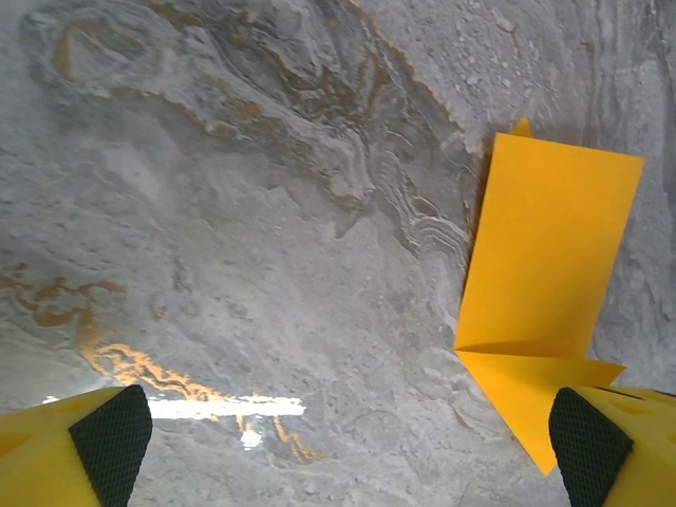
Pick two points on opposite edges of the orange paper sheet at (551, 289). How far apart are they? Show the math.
Physical span ≈ 16.7 cm
Opposite edges: (520, 440), (581, 148)
Span in pixels = √((581 − 520)² + (440 − 148)²) = 298 px
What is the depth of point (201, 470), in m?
0.136
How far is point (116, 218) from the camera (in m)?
0.108
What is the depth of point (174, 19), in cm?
10.6
